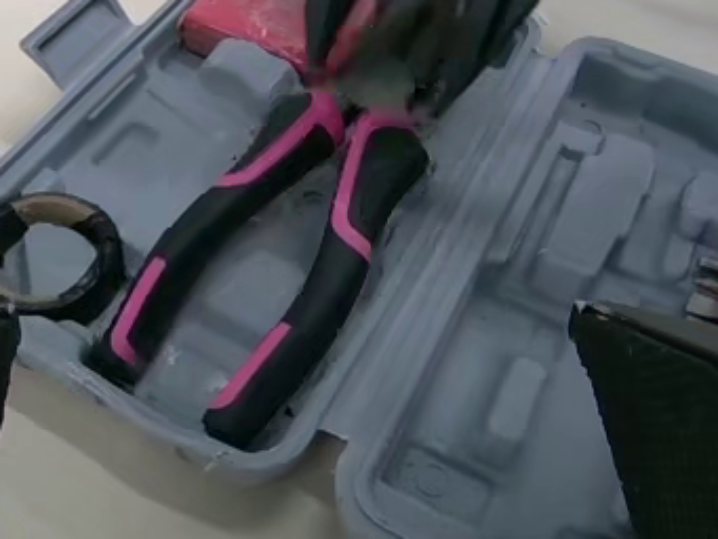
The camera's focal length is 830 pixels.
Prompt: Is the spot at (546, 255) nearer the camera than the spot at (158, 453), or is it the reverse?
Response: spot at (158, 453)

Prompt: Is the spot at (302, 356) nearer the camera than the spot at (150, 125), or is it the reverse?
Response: spot at (302, 356)

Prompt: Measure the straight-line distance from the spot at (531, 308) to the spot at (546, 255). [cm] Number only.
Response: 1.8

